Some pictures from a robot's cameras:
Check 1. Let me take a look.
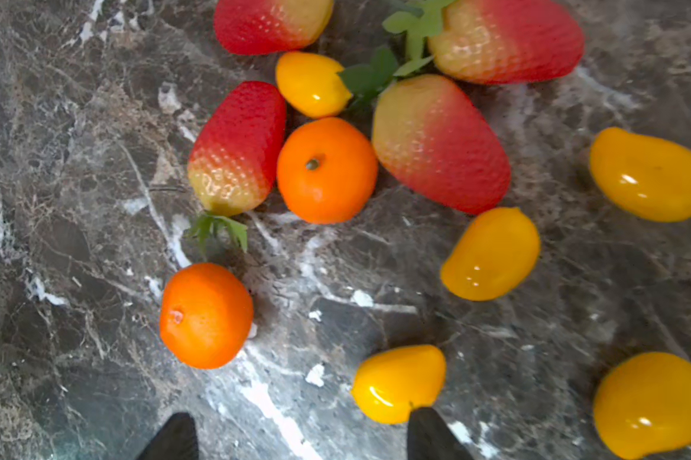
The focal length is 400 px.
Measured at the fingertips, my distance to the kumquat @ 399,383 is 7.1 centimetres.
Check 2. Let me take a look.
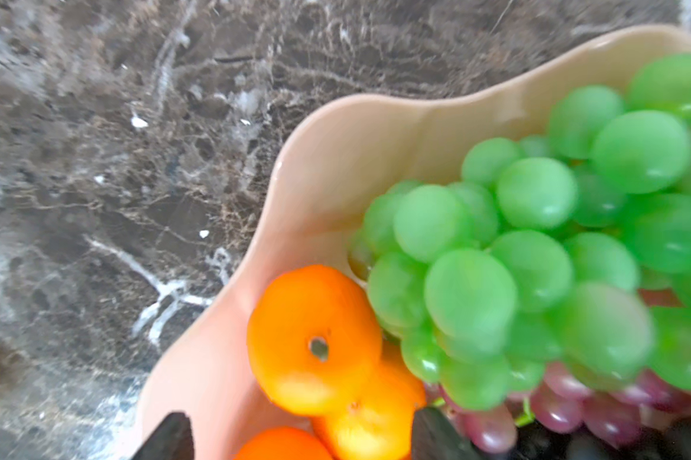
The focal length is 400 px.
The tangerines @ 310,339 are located 2.6 centimetres from the end effector's fingertips.
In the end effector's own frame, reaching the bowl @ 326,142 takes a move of 0.8 centimetres to the right, 5.0 centimetres up and 5.1 centimetres forward.
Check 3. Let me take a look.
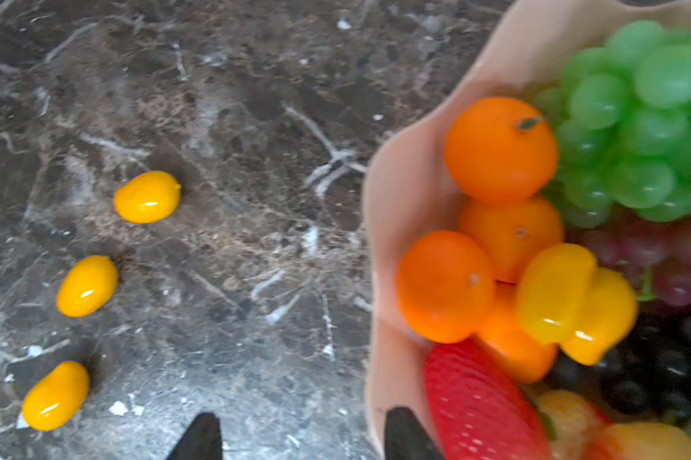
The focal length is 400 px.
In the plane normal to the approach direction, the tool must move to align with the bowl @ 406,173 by 4.6 centimetres to the right and 2.2 centimetres up.
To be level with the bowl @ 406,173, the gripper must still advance 9.6 centimetres.
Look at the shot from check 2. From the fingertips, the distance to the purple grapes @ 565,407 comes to 10.8 centimetres.
